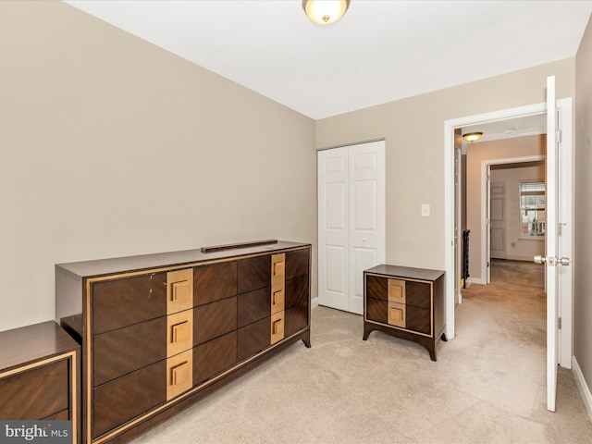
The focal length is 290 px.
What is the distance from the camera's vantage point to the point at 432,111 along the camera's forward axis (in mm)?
2975

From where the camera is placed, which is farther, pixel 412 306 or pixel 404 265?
pixel 404 265

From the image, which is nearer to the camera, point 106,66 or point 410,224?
point 106,66

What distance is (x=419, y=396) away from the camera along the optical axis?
2018mm

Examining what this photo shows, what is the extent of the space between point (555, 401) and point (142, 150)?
3.26m

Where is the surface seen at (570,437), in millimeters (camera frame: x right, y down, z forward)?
(1518, 1195, 1624)

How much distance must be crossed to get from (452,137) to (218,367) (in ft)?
9.56

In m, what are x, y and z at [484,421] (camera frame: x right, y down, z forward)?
(1.14, 1.20, 1.77)

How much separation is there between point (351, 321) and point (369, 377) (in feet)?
3.78

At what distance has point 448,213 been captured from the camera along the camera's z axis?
293 cm

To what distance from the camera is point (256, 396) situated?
6.64ft

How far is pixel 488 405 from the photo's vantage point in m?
1.92

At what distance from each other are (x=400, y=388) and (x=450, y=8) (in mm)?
2505

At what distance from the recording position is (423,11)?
178cm

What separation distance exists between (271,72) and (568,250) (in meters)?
2.85

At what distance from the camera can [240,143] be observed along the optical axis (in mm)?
2812

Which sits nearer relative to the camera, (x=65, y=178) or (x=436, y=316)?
(x=65, y=178)

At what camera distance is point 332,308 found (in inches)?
150

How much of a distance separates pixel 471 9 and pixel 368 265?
249 centimetres

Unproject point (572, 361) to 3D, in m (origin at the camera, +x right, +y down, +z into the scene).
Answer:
(2.21, 1.11, 2.34)

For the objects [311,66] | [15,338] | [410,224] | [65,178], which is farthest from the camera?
[410,224]

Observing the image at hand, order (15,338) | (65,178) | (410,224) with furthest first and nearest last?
(410,224) → (65,178) → (15,338)

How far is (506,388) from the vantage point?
2107 millimetres
